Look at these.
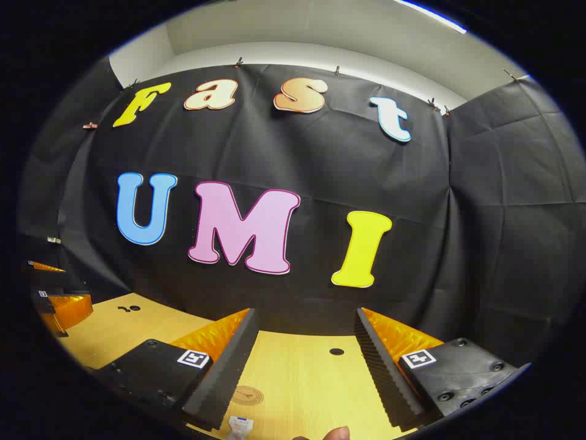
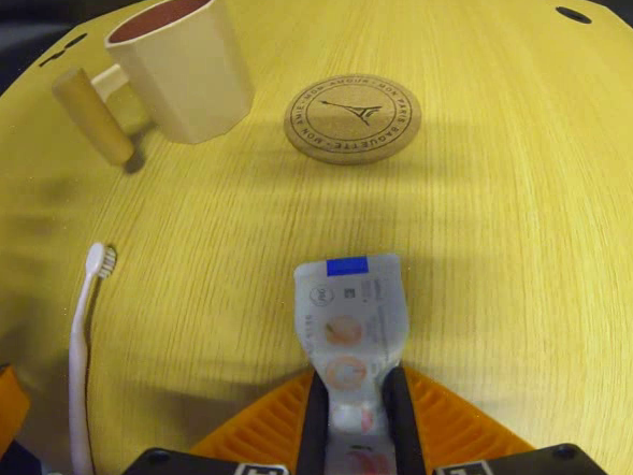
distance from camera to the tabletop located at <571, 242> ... 160 mm.
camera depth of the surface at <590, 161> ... 180 mm.
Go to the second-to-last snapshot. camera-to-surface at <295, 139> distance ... 648 mm.
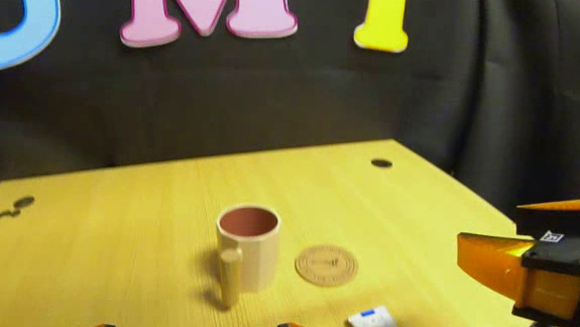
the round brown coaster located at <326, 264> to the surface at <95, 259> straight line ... 329 mm.
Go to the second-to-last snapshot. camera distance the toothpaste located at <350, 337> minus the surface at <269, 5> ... -214 mm.
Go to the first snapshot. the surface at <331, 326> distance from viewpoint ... 665 mm.
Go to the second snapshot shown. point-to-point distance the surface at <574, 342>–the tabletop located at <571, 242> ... 66 mm.
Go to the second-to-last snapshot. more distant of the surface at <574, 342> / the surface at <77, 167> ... The surface at <77, 167>.
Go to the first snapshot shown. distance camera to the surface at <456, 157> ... 635 mm.
